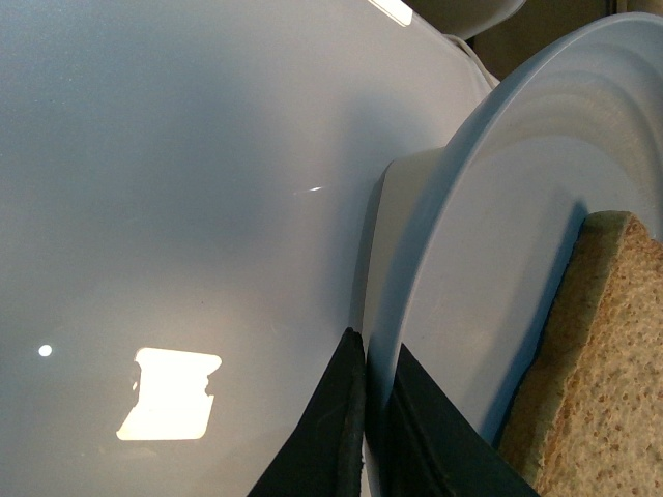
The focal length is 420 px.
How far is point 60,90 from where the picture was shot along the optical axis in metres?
0.30

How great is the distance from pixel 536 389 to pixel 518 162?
7.3 centimetres

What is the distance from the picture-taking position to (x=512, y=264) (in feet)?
0.44

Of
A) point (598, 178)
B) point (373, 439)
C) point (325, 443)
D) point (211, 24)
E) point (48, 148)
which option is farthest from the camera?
point (211, 24)

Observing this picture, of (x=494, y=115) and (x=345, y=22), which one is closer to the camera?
(x=494, y=115)

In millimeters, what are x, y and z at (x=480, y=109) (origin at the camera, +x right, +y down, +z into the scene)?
(32, -31, 88)

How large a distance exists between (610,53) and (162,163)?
315 mm

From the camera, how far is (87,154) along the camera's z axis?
312mm

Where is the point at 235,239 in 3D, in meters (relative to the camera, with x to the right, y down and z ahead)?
(-0.087, -0.013, 0.376)

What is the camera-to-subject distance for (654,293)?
149mm

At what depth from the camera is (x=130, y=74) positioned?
333mm

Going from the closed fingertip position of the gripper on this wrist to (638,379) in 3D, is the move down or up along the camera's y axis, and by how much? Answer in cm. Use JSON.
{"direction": "down", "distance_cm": 2.1}

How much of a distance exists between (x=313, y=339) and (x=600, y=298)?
0.31m

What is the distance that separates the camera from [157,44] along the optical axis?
0.35m

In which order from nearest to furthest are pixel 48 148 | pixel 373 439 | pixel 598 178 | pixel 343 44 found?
pixel 373 439
pixel 598 178
pixel 48 148
pixel 343 44

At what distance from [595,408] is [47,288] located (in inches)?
13.03

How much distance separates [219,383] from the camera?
361 millimetres

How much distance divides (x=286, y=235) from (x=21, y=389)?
23.7cm

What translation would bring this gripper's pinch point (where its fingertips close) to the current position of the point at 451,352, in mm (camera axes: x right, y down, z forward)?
(26, 8, 20)

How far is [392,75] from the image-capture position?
488 mm

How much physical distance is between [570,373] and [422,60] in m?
0.48

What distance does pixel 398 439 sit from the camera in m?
0.07

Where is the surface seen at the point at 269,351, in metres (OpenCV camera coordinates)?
(-0.058, 0.091, 0.389)

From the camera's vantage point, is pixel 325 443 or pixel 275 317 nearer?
pixel 325 443

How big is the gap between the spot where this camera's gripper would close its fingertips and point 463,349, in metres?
0.04

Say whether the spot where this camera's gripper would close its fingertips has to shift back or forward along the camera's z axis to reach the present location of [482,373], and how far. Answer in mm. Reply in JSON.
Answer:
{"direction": "forward", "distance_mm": 28}

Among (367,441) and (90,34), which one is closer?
(367,441)
